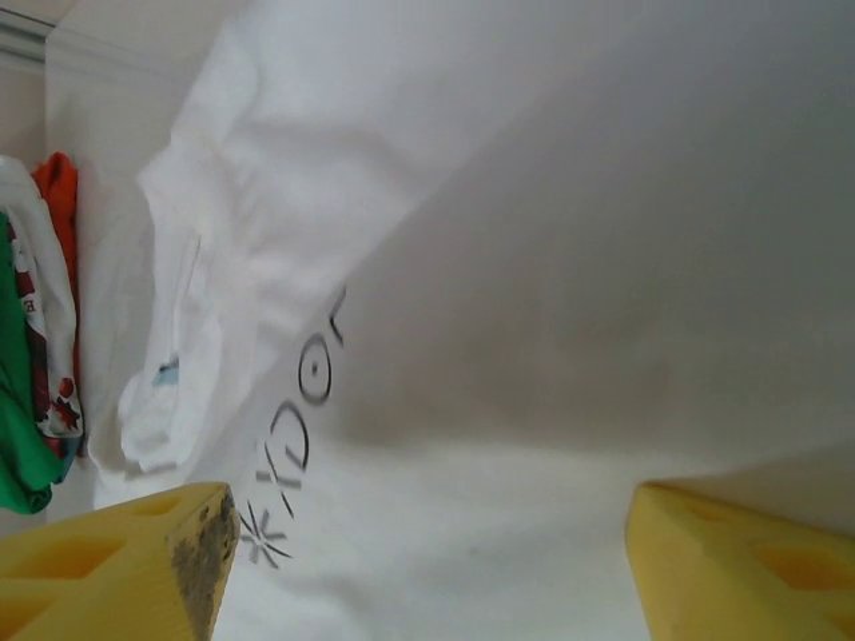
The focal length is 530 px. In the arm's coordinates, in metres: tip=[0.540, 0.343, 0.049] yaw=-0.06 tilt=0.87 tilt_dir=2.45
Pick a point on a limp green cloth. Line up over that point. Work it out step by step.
Limp green cloth: pixel (31, 466)
Going straight down, the gripper lands at: (514, 478)
Gap right in the image ~ -0.362 m
Gap up in the image ~ -0.065 m (measured parallel to the ground, though from here the point appears above the landing spot)
Image right, in the arm's axes = (cos(yaw), sin(yaw)) = (cos(-0.06), sin(-0.06)) = (0.998, -0.060)
Image up, in the arm's axes = (-sin(yaw), cos(yaw)) = (0.060, 0.998)
Move = gap right * image right + gap up * image up = -0.362 * (0.998, -0.060) + (-0.065) * (0.060, 0.998) = (-0.365, -0.043) m
Target = tip + move = (0.540, 0.343) + (-0.365, -0.043) = (0.175, 0.300) m
Length of the move = sqrt((-0.365)**2 + (-0.043)**2) = 0.368 m
Lined up already (within 0.02 m)? 0.368 >= 0.02, so no
